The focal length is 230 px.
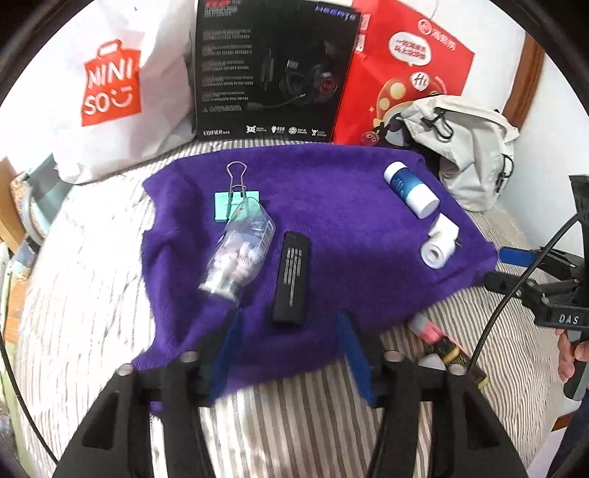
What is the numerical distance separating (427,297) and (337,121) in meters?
0.282

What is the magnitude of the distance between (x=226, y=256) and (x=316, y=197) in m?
0.132

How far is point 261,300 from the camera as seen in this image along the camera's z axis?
0.164 m

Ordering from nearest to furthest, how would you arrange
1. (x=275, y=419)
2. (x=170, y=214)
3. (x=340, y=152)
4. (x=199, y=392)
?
(x=199, y=392), (x=275, y=419), (x=170, y=214), (x=340, y=152)

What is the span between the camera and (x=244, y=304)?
0.160 meters

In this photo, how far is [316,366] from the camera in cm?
14.0

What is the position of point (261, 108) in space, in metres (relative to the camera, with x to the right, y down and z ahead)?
(-0.043, -0.207, 0.269)

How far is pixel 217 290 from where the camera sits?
134mm

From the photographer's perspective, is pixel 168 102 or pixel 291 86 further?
pixel 291 86

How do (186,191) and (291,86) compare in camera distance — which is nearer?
(186,191)

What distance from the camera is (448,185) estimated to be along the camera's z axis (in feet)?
0.961

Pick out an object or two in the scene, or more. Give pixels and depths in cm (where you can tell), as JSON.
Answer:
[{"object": "clear bottle", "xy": [239, 250]}, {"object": "striped bed", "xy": [295, 423], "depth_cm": 11.9}, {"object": "purple towel", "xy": [331, 206], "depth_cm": 23.4}, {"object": "green binder clip", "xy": [230, 204]}, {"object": "black bar", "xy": [291, 279], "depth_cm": 16.5}]

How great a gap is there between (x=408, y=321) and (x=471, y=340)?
0.090 m

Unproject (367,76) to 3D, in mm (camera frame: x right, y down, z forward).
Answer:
(106, -248, 227)

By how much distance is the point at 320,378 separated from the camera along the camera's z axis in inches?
5.50

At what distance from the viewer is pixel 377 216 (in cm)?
23.6

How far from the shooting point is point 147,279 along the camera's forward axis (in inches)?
5.17

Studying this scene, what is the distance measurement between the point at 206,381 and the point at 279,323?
0.282 ft
